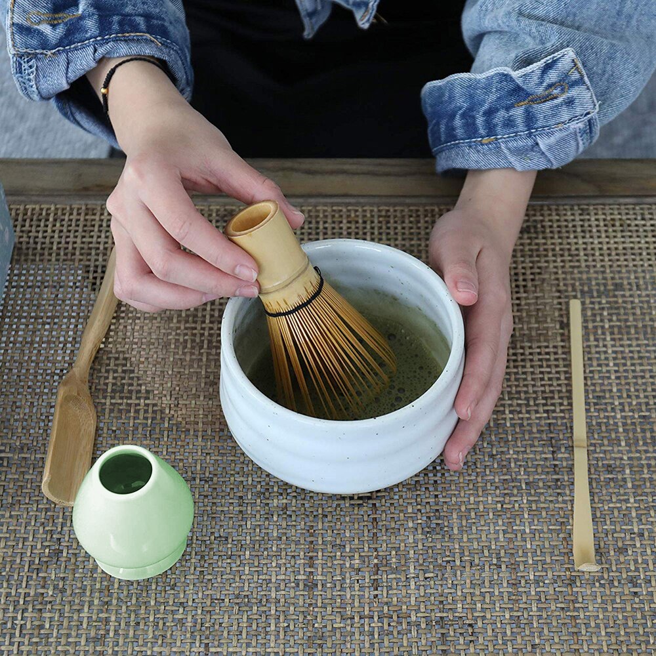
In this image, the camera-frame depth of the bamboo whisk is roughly 565 mm.
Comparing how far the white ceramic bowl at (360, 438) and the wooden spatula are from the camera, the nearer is the white ceramic bowl.
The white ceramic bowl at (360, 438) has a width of 123 mm.
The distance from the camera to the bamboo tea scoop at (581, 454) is 610 mm.
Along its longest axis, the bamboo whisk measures 113 mm.
